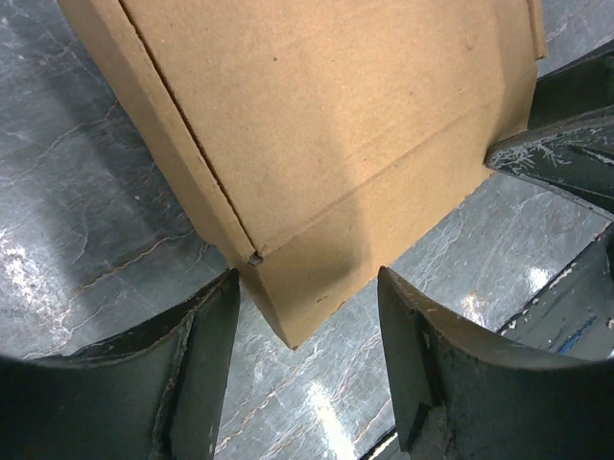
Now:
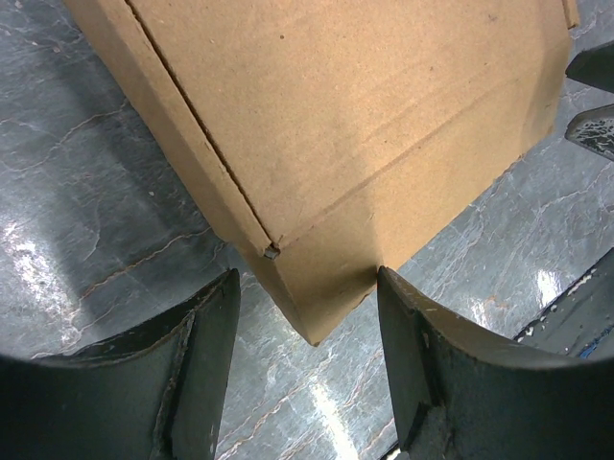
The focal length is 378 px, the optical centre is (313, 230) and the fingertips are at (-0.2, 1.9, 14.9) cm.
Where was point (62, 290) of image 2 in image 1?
[52, 292]
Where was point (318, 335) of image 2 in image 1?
[298, 338]
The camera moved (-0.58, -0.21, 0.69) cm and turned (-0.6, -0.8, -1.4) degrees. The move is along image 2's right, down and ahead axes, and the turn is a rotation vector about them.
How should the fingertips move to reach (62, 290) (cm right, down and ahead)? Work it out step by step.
Match in image 1: (52, 292)
Lens distortion: small
Corrected for the turn = (52, 292) rotated by (0.6, 0.8, 1.4) degrees = (59, 281)
Parallax in y = 281 - 290 = -9 px, too small to triangulate
Depth by eye ≈ 12.9 cm
Right of the camera = (x - centre x) * depth / focal length = (62 - 313) * 12.9 / 378 = -8.6 cm
Down from the camera = (y - centre y) * depth / focal length = (290 - 230) * 12.9 / 378 = 2.0 cm
From the fingertips = (right, down, depth) - fingertips = (-8.6, 2.0, 12.9) - (-0.2, 1.9, 14.9) = (-8.4, 0.1, -2.0) cm
Is that point where the fingertips would close? no
